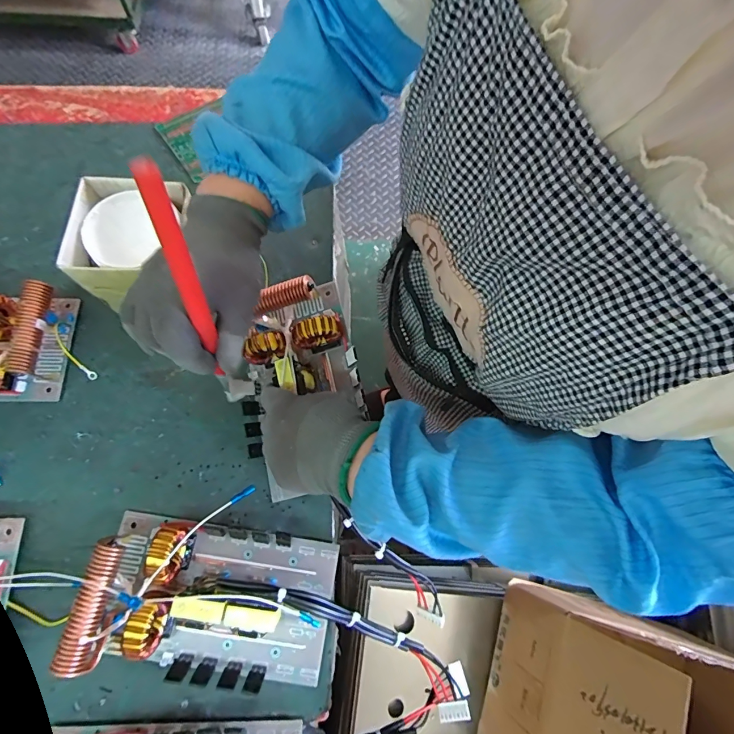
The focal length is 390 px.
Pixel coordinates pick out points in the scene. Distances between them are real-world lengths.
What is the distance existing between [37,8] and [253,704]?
277.5cm

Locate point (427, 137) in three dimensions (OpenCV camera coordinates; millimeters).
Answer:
(34, -126, 217)

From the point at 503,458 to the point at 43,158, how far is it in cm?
71.7

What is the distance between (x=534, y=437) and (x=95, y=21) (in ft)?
8.434

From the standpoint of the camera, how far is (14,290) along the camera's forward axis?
508 mm

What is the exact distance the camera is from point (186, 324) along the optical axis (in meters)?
0.285

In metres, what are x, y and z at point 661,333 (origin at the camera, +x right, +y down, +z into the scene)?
(0.112, -0.013, 0.150)

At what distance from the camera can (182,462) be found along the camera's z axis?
1.435 ft

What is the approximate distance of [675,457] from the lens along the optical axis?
20.1 cm

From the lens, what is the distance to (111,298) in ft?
1.413

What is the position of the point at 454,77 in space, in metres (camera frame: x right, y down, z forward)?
(0.043, -0.142, 0.193)

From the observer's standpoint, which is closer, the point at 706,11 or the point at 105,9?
the point at 706,11

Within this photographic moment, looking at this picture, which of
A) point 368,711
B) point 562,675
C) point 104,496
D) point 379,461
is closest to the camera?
point 379,461

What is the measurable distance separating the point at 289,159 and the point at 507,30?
0.604ft

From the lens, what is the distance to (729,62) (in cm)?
11.5

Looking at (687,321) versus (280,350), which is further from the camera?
(280,350)

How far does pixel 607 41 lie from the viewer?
0.139 meters

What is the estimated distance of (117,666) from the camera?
0.383 m

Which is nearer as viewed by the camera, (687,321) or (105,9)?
(687,321)

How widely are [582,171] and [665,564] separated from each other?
8.29 inches

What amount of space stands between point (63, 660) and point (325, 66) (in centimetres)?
53.4

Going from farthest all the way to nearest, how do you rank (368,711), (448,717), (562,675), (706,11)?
1. (368,711)
2. (562,675)
3. (448,717)
4. (706,11)

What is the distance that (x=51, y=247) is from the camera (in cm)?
50.8
